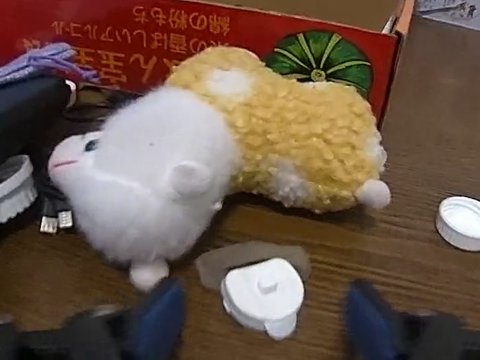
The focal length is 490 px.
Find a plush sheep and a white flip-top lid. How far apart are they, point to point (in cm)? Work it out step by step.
Plush sheep: pixel (145, 184), depth ≈ 15.6 cm
White flip-top lid: pixel (262, 297), depth ≈ 16.4 cm
Difference in the image plane ≈ 5.4 cm
Depth difference = 16.4 - 15.6 = 0.8 cm
Distance = √(difference in the image plane² + depth difference²) = √(5.4² + 0.8²) = 5.5 cm
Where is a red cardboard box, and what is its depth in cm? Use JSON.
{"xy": [134, 8], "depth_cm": 26.0}
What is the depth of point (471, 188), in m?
0.252
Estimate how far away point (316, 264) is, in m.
0.194
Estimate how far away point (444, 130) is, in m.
0.308
